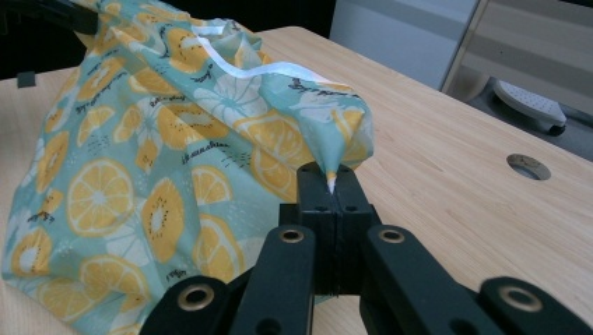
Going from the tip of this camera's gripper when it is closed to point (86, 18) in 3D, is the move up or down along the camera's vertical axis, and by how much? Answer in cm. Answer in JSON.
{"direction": "up", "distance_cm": 14.4}

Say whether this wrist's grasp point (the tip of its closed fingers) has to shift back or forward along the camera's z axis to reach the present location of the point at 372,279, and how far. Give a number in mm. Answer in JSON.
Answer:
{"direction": "back", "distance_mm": 40}

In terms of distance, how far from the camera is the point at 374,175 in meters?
0.342

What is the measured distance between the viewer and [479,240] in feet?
0.935

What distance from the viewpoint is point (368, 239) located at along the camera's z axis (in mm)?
72

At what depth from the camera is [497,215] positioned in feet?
1.021

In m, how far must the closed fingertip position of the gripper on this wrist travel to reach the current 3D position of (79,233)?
0.173

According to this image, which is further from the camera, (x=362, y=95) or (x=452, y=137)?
(x=362, y=95)

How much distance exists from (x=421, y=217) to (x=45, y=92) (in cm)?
50.2

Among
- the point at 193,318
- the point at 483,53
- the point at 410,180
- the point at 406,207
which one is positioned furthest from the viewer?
the point at 483,53

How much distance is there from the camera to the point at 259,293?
54mm

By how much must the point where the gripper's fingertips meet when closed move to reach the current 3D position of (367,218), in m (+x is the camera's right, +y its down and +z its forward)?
(0.010, 0.005, -0.031)

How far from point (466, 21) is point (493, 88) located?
2.534ft

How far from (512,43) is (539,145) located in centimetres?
96.5

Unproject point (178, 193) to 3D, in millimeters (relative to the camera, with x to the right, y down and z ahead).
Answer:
(-69, 15, 180)

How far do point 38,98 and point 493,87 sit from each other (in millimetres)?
2080

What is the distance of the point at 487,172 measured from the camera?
0.362 m

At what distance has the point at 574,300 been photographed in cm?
24.8

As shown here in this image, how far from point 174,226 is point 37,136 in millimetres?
289

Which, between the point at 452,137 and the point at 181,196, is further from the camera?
the point at 452,137

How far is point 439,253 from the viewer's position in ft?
0.889

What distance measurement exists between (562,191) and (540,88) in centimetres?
103.8

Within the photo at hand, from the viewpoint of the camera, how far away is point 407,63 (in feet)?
4.763

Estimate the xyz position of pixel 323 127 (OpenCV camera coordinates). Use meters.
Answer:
(0.010, -0.015, 0.112)

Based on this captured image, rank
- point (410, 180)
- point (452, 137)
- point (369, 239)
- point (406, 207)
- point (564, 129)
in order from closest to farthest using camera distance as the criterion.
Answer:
point (369, 239) → point (406, 207) → point (410, 180) → point (452, 137) → point (564, 129)

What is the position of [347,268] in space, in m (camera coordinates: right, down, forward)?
(0.014, 0.027, 0.083)

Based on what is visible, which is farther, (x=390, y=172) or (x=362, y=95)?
(x=362, y=95)
